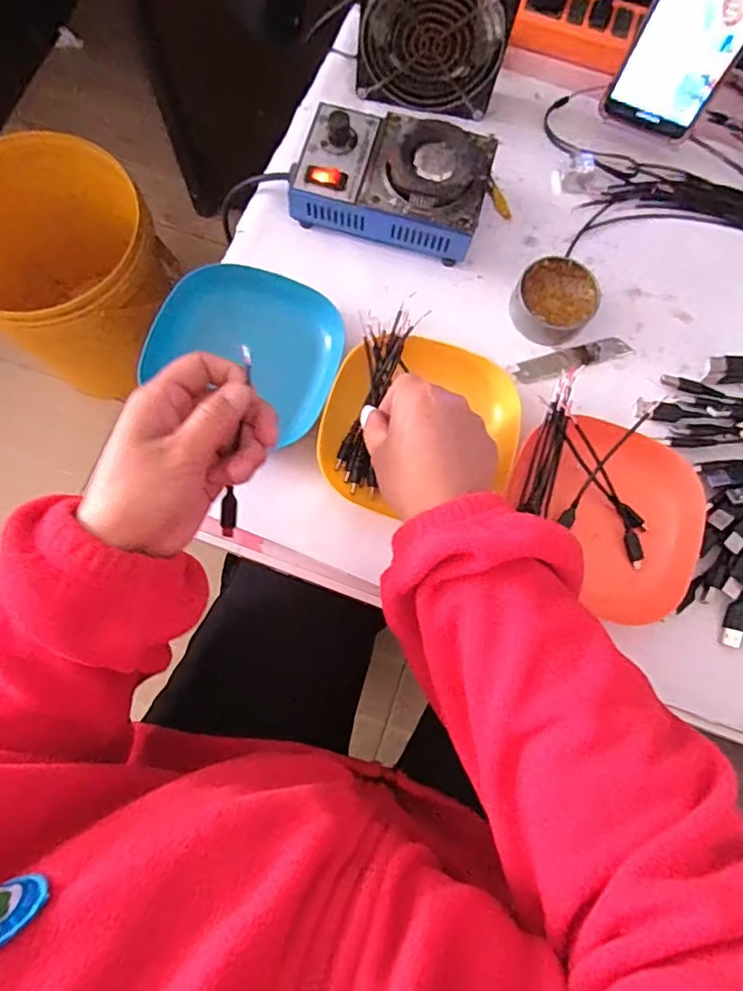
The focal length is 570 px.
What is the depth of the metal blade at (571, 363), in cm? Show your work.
Edge pixels: (514, 378), (624, 342)
Actual size: about 9.4 cm
Size in the image = sqrt((624 - 514)^2 + (378 - 342)^2) = 116 px
Distance from the camera = focal length * actual size / size in the image = 570 * 9.4 / 116 = 46.2 cm
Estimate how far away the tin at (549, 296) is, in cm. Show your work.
Edge pixels: (510, 301), (600, 301)
Actual size: about 7.2 cm
Size in the image = 600 - 510 = 90 px
Distance from the camera = focal length * actual size / size in the image = 570 * 7.2 / 90 = 45.6 cm
